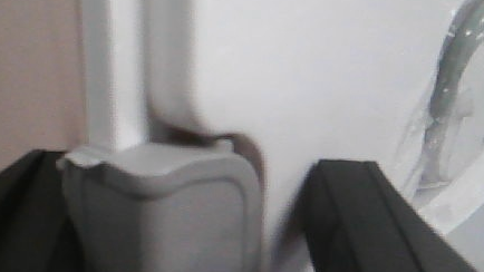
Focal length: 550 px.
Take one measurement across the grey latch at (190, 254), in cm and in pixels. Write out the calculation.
True span ~ 3.3 cm
Edges: (83, 254), (260, 254)
Span in the image = 260 - 83 = 177 px
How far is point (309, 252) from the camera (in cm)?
11.0
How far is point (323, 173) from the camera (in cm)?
10.6
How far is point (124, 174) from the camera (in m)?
0.081
